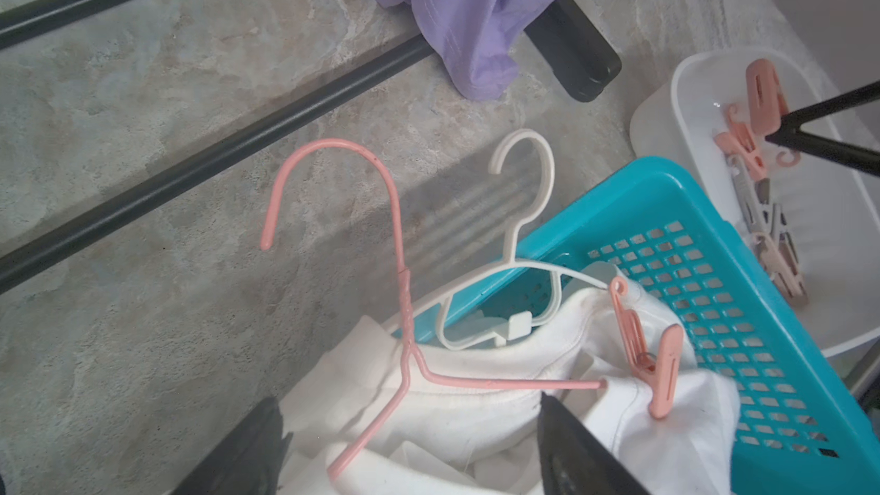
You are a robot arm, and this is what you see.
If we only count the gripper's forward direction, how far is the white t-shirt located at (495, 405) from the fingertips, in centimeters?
5.6 cm
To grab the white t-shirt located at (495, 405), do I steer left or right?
Right
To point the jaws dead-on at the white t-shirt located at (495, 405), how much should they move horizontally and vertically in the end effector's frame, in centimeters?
Right: 4.3 cm; down: 8.0 cm
